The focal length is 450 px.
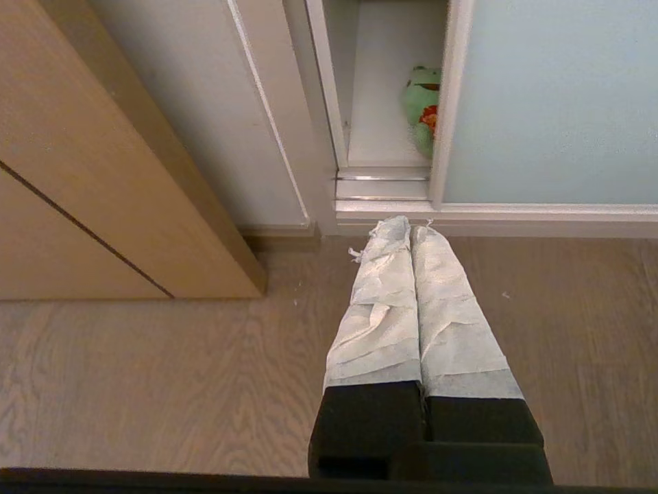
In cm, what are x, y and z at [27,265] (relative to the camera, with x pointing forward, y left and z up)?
(66.9, 43.3, -2.8)

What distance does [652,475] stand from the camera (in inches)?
23.28

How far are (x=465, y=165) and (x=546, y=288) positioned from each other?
27.5cm

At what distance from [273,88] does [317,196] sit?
0.233 meters

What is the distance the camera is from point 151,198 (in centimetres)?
48.5

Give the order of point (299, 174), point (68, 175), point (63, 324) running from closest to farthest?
point (68, 175) < point (299, 174) < point (63, 324)

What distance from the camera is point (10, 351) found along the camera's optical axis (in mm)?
815

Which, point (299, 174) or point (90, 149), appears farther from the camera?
point (299, 174)

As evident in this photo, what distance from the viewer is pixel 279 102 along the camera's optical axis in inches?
20.57

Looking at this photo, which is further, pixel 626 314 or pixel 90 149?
pixel 626 314

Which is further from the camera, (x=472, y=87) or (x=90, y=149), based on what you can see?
(x=472, y=87)

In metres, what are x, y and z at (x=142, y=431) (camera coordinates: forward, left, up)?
(0.727, 0.298, -0.297)

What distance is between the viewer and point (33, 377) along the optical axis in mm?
790

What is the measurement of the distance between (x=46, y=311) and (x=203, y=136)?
512 millimetres

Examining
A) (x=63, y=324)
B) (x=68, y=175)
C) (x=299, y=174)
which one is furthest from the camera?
(x=63, y=324)

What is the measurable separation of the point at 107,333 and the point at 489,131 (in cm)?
71.4

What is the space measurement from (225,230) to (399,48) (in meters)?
0.569

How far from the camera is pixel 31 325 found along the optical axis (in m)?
0.830

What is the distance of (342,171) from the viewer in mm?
807

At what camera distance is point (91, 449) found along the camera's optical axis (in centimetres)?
72.7

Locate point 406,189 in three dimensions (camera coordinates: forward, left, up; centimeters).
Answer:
(77.7, -13.7, 10.1)

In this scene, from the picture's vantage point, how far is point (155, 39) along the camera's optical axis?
1.445 feet

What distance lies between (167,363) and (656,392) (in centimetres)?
79.2
